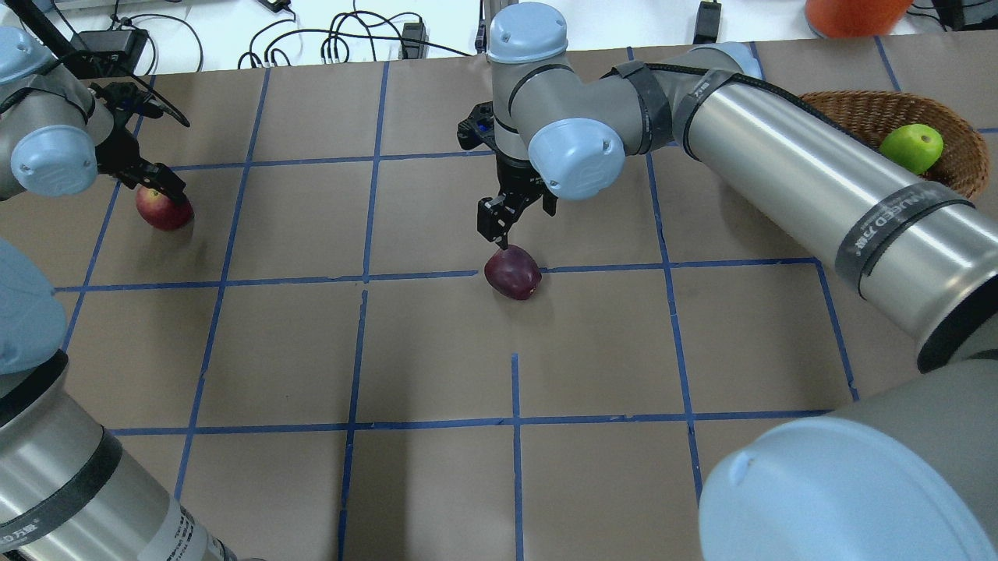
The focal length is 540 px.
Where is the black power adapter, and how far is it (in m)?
(708, 19), 1.170 m
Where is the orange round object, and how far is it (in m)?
(839, 19), 1.097 m
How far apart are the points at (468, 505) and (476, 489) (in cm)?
2.3
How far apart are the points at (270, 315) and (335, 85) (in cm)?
48.9
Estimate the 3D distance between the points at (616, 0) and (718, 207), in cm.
61.4
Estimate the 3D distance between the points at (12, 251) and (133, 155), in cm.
50.1
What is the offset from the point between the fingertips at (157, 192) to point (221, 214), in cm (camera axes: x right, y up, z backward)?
7.9, -3.0, -5.2
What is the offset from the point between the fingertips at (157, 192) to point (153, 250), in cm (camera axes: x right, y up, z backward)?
-3.2, -9.4, -3.7
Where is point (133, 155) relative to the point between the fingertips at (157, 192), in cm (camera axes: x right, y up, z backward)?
3.9, 3.5, 11.7
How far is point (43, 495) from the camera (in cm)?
35.2
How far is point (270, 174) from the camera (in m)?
0.991
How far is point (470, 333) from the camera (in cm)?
84.1
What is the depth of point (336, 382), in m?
0.827
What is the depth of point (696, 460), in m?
0.750
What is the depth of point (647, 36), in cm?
117.7
